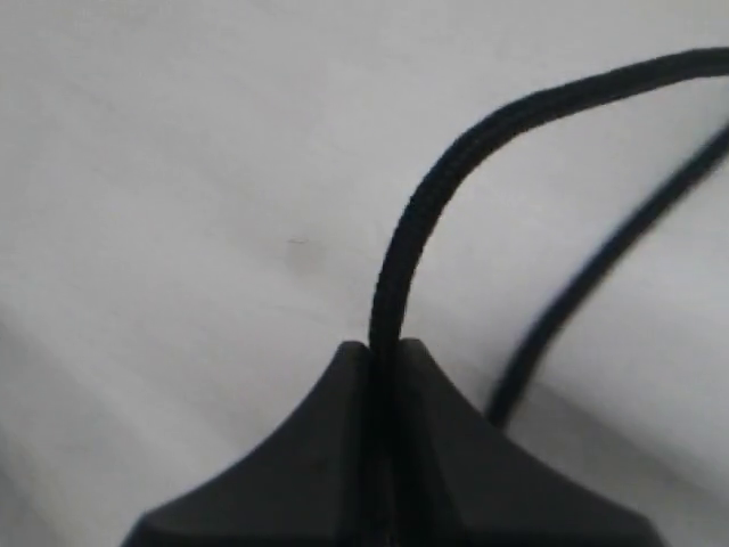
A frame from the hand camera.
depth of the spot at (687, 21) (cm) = 18
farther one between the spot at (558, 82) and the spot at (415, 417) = spot at (558, 82)
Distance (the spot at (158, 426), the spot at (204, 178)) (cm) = 11
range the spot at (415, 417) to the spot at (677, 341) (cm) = 12
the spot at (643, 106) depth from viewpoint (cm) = 18
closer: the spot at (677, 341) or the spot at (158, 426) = spot at (677, 341)
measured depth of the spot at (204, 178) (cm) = 25
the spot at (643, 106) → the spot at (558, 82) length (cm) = 3
